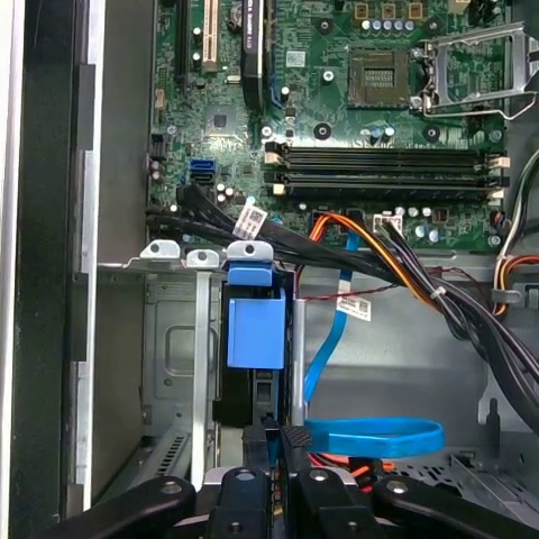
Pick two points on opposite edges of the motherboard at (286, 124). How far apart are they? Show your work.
Real span ~ 24.6 cm
Endpoints: (152, 123), (504, 126)
Span in pixels = sqrt((504 - 152)**2 + (126 - 123)**2) = 352 px
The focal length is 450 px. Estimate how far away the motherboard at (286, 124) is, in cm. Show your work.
Distance = focal length * real span / span in pixels = 450 * 24.6 / 352 = 31.4 cm
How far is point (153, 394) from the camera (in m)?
0.325
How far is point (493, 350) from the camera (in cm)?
22.2
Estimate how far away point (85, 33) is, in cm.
16.3
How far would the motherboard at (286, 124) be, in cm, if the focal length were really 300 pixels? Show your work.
Distance = focal length * real span / span in pixels = 300 * 24.6 / 352 = 21.0 cm
